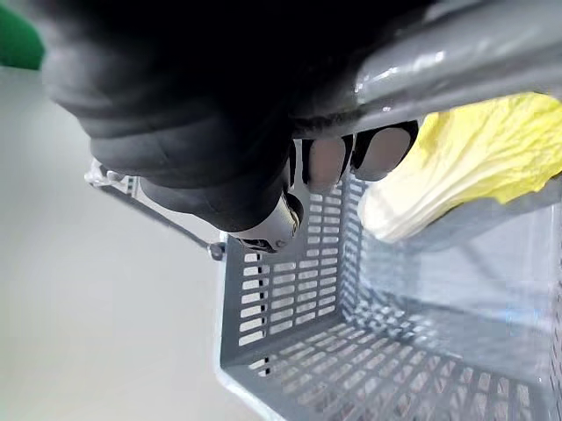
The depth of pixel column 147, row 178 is 0.07m.
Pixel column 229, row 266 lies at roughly 0.26m from the camera.
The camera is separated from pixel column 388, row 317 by 0.32m.
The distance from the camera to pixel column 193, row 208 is 0.08m.
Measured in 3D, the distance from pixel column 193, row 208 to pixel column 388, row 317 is 0.31m.
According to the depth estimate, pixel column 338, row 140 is 0.08m from the camera.
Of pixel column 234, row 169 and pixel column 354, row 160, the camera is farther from pixel column 354, row 160.
